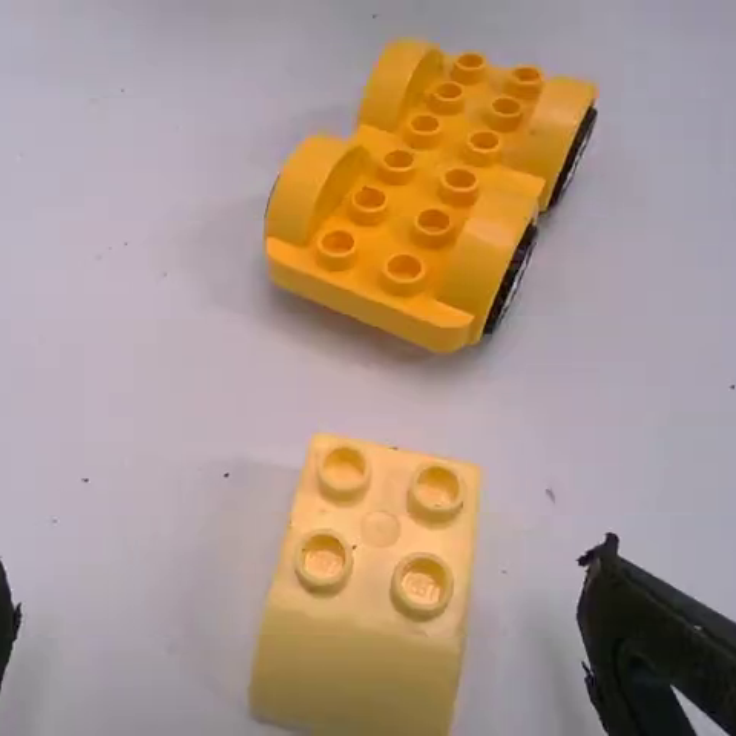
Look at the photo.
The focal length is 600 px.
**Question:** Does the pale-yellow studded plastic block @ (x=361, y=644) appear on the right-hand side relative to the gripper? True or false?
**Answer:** true

